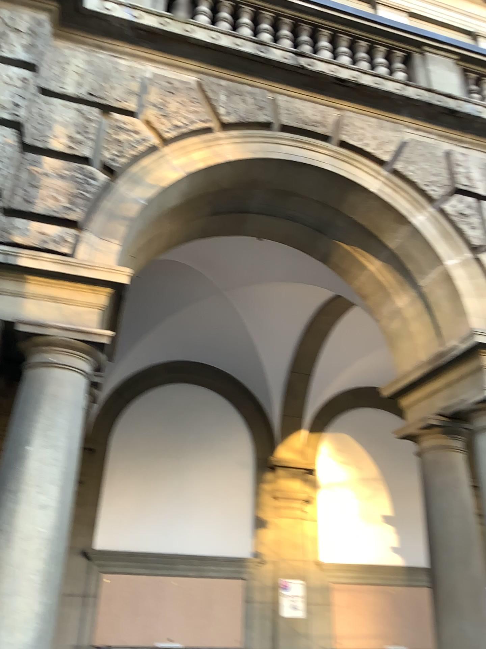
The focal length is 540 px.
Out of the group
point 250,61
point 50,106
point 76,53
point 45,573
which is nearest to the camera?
point 45,573

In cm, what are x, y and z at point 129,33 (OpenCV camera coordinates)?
(-86, -218, 411)

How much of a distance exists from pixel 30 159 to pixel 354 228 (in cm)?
264

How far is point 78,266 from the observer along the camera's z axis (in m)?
3.14

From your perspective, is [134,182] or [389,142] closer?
[134,182]

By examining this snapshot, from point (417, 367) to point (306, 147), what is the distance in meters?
1.99

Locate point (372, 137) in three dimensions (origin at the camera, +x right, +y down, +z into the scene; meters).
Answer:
(1.06, -1.48, 4.39)

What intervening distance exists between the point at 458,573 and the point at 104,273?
3.11 m

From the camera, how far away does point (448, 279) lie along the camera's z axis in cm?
411

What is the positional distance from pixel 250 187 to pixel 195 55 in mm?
1108

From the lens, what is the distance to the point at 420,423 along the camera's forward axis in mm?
4375

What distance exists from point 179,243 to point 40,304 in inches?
74.3

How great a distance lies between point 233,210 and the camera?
15.3ft

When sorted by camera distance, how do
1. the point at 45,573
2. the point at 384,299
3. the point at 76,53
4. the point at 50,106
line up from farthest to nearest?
the point at 384,299, the point at 76,53, the point at 50,106, the point at 45,573

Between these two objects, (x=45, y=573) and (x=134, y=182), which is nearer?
(x=45, y=573)

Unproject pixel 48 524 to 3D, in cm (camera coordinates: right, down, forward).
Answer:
(-94, 100, 260)

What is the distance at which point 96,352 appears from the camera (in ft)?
10.3

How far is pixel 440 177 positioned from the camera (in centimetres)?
436

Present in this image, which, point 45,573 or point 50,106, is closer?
point 45,573

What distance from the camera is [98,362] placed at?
316 centimetres

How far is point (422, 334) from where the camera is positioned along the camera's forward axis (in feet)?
14.8

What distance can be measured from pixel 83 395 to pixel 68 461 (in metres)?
0.39

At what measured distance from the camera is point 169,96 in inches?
160
